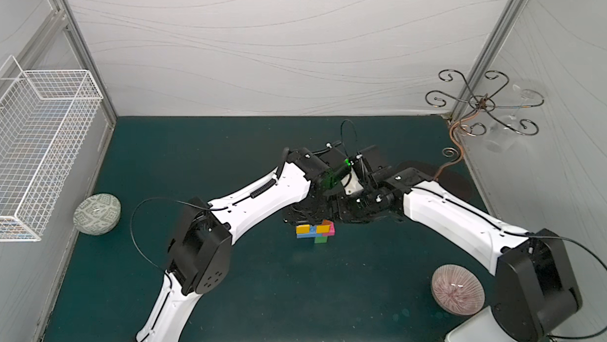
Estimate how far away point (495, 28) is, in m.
1.013
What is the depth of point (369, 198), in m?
0.666
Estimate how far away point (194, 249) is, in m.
0.551
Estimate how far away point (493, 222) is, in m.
0.509
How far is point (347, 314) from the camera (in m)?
0.834
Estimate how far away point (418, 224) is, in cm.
60.8
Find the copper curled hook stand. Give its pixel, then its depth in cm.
(476, 105), 82.4 cm
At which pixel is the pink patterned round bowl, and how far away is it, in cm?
(453, 285), 84.7 cm
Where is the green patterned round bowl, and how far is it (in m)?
(95, 214), 0.978 m
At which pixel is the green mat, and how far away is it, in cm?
(405, 283), 86.5 cm
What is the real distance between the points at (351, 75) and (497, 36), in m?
0.415
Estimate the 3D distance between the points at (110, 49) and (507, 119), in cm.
107.6
